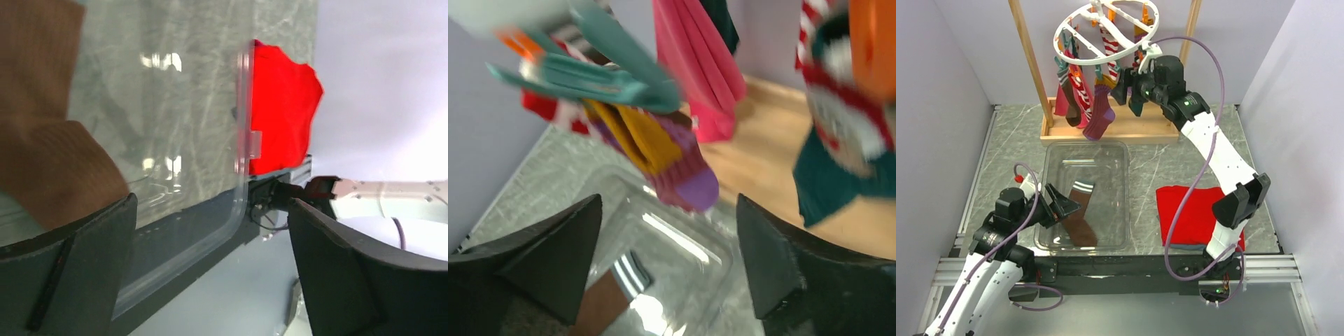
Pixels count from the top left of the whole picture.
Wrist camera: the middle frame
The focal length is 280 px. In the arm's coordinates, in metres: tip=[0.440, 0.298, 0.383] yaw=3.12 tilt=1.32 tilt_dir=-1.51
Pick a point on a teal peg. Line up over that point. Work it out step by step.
Teal peg: pixel (588, 77)
Going straight down, the gripper lands at: (739, 264)
Gap right in the image ≈ -0.023 m
Gap up in the image ≈ 0.048 m
Image right, in the arm's axes = (cos(yaw), sin(yaw)) = (cos(3.12), sin(3.12)) = (-1.000, 0.022)
Image up, in the arm's axes = (-sin(yaw), cos(yaw)) = (-0.022, -1.000)
Move = gap right * image right + gap up * image up = -0.023 * (-1.000, 0.022) + 0.048 * (-0.022, -1.000) = (0.022, -0.049) m
New position = tip + move = (0.440, 0.298) + (0.022, -0.049) = (0.462, 0.249) m
Distance to move = sqrt(0.022^2 + (-0.049)^2) = 0.054 m
Lined up to begin with (within 0.02 m)? 0.054 >= 0.02, so no
